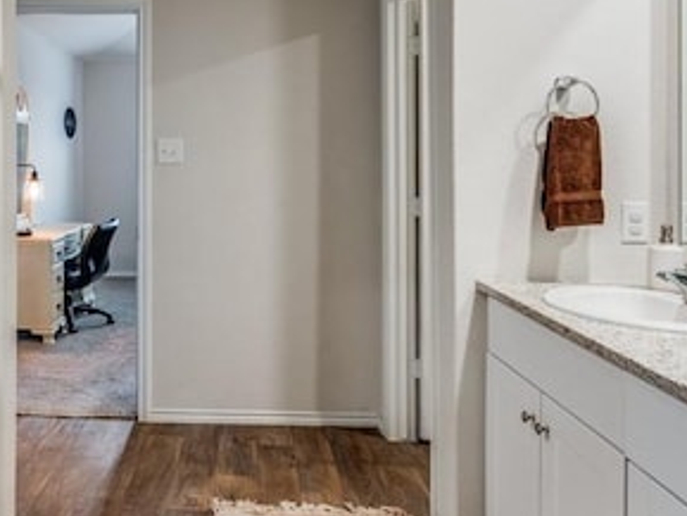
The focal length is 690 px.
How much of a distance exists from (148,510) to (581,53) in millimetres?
2054

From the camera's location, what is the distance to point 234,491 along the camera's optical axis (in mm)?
2639

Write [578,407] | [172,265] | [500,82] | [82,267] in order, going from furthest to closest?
[82,267] → [172,265] → [500,82] → [578,407]

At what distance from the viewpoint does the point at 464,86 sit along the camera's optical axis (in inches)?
84.5

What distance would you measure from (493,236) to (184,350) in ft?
5.53

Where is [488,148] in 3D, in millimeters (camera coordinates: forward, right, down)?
(2181, 412, -335)

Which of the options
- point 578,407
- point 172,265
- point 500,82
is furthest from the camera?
point 172,265

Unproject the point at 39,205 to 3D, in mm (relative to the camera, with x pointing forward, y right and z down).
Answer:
(5672, -2686, -453)

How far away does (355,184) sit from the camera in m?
3.31

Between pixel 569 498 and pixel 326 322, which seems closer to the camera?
pixel 569 498

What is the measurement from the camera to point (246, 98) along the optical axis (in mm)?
3194

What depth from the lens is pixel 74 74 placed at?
718cm

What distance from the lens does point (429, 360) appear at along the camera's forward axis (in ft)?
9.04

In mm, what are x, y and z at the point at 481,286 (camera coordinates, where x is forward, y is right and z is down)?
(2185, 383, 76)

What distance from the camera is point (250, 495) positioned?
2614 millimetres

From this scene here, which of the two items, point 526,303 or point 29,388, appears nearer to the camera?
point 526,303

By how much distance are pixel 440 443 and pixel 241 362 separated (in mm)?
1237

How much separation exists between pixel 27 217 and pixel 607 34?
4.26 metres

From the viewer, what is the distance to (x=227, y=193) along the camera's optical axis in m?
3.24

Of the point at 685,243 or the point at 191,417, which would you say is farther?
the point at 191,417

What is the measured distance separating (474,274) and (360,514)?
96 cm

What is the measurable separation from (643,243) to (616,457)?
931 mm

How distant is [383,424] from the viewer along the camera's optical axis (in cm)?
334
